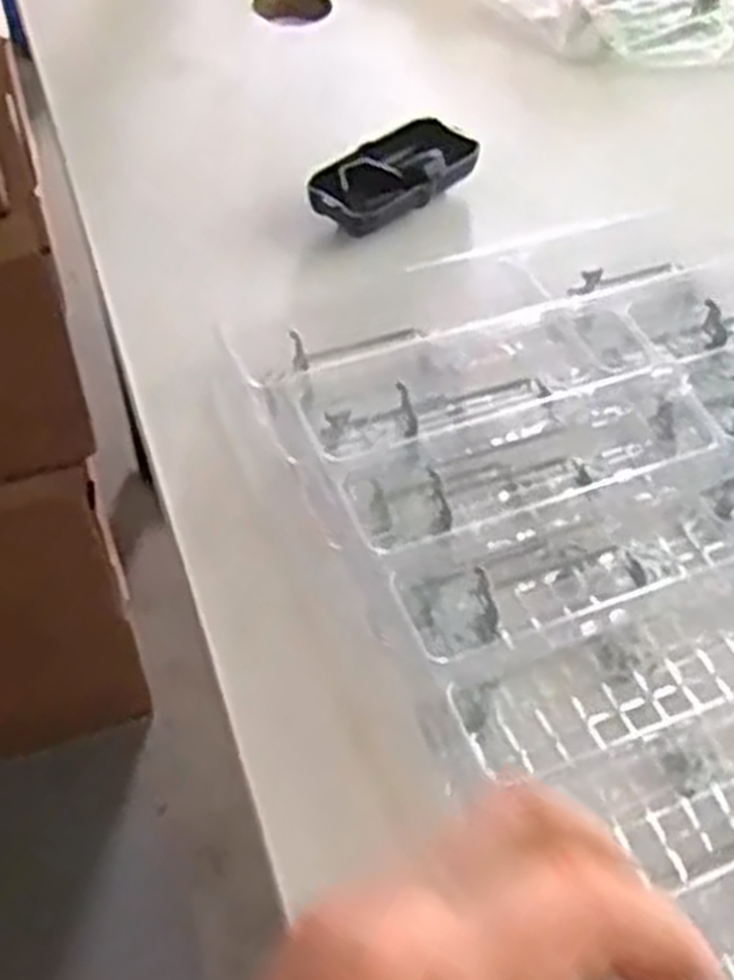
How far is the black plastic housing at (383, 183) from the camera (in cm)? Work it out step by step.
Endpoints: (316, 213), (466, 136)
Real size ≈ 10.2 cm
Apparent size = √((466 - 316)² + (213 - 136)²) = 169 px
Focal length ≈ 1080 px
Distance from the camera = focal length · real size / apparent size = 1080 · 10.2 / 169 = 65.2 cm
